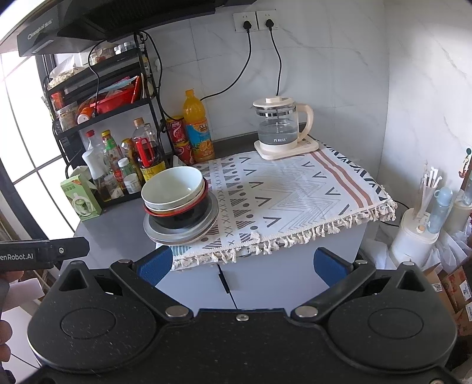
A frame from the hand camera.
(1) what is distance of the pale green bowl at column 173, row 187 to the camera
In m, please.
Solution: 0.560 m.
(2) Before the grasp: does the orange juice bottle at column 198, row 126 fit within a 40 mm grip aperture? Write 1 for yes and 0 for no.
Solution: 0
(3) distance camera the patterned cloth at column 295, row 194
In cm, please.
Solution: 61.1 cm.
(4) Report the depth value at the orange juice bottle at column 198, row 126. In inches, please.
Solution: 30.1 in.
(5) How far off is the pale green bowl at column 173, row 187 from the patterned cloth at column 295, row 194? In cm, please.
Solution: 33.6 cm.
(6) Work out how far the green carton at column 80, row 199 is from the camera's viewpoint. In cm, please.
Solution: 62.3 cm.
